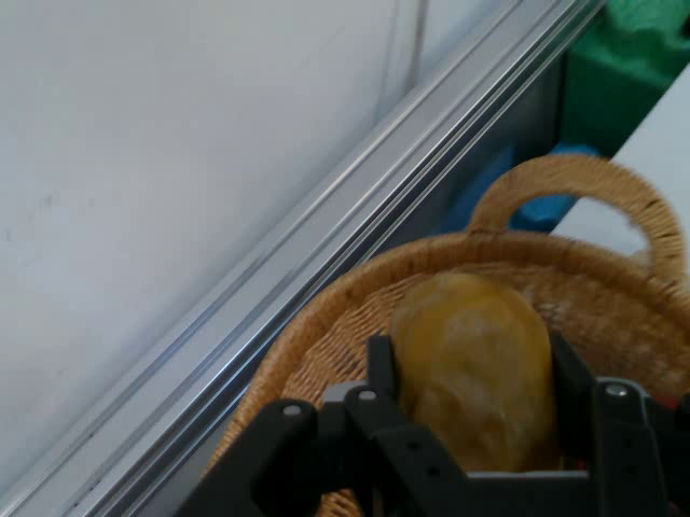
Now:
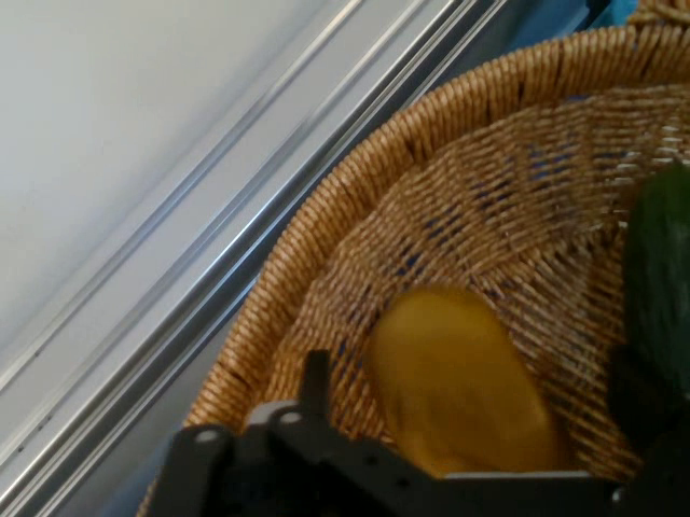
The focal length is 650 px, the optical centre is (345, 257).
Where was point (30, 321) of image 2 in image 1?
[84, 414]
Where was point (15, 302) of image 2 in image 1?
[74, 400]
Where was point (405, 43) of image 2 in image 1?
[355, 220]
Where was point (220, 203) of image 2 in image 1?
[225, 327]
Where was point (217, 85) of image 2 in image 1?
[225, 246]
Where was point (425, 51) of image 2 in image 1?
[368, 225]
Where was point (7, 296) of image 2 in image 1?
[68, 396]
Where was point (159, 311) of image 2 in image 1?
[179, 404]
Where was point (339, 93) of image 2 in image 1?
[309, 253]
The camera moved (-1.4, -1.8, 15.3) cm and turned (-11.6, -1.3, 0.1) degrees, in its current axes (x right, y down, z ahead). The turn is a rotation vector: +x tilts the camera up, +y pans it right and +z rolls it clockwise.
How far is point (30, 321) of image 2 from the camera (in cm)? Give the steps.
In image 1: (84, 414)
Lens distortion: small
With the camera's turn undone = (84, 414) rotated by (11.6, 1.3, -0.1) degrees = (108, 279)
Parallax in x = 108 − 30 = 78 px
Pixels from centre = 108 − 345 = -237 px
Depth = (focal length × move right − pixels from centre × move ahead) ÷ parallax = (650 × (-1.4) − (-237) × 15.3) ÷ 78 = (-910 − (-3626.1)) ÷ 78 = 2716.1 ÷ 78 = 34.8 cm
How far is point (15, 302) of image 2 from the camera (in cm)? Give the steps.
In image 1: (74, 400)
Lens distortion: small
With the camera's turn undone = (74, 400) rotated by (11.6, 1.3, -0.1) degrees = (97, 266)
Parallax in x = 97 − 15 = 82 px
Pixels from centre = 97 − 345 = -248 px
Depth = (focal length × move right − pixels from centre × move ahead) ÷ parallax = (650 × (-1.4) − (-248) × 15.3) ÷ 82 = (-910 − (-3794.4)) ÷ 82 = 2884.4 ÷ 82 = 35.2 cm
